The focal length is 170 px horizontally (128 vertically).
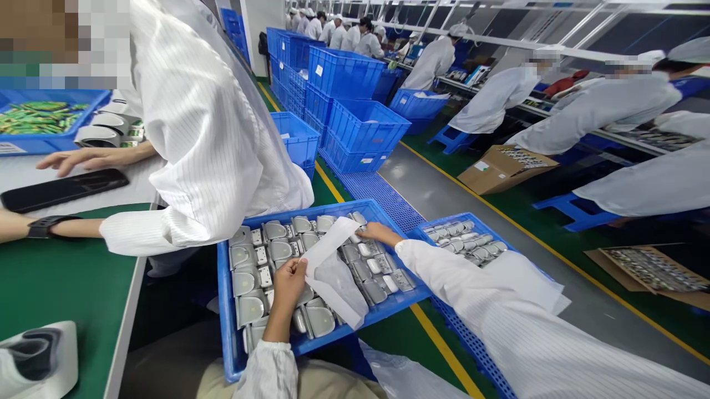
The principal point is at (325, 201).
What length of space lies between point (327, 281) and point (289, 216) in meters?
0.280

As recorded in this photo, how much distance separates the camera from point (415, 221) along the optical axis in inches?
48.89

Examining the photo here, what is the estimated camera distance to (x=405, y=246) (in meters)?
0.450

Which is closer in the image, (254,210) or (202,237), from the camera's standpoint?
(202,237)

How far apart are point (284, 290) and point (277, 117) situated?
130.0cm

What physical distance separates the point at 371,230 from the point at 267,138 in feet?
1.509

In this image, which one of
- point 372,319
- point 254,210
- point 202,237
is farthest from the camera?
point 254,210

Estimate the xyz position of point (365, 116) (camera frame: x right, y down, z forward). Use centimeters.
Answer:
(35.6, -100.6, 155.1)

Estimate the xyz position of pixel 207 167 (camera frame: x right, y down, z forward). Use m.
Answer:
(-0.147, -0.057, 0.217)

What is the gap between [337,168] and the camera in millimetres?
1582

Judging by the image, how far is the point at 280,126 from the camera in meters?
1.225

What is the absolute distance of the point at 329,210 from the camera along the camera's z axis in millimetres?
633

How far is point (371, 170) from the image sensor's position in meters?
1.644

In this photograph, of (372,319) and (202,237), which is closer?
(202,237)

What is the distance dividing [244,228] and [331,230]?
0.870 feet

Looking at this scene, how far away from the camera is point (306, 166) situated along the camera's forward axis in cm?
116.8

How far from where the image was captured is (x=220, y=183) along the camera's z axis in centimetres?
23.6

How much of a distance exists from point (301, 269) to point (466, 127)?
2934 mm

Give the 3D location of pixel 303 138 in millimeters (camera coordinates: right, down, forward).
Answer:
(-124, -465, 961)

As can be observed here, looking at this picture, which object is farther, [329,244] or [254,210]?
[254,210]

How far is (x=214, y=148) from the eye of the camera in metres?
0.212

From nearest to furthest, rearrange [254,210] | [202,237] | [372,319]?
[202,237] < [372,319] < [254,210]

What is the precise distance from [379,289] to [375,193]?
1.078 meters
